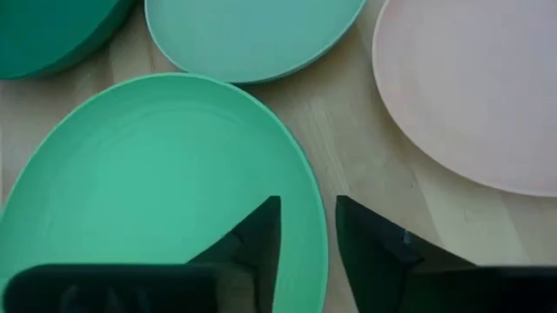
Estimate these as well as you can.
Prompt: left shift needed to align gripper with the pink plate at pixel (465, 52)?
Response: No.

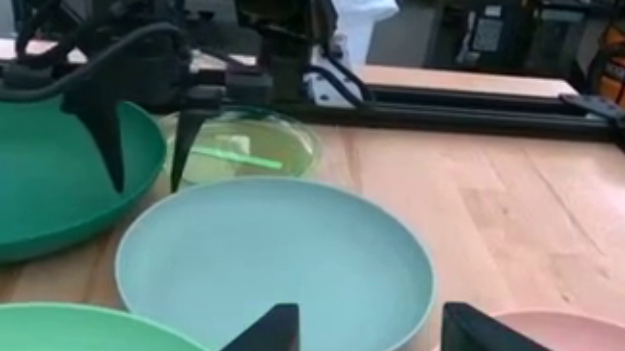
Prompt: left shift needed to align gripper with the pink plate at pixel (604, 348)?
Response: No.

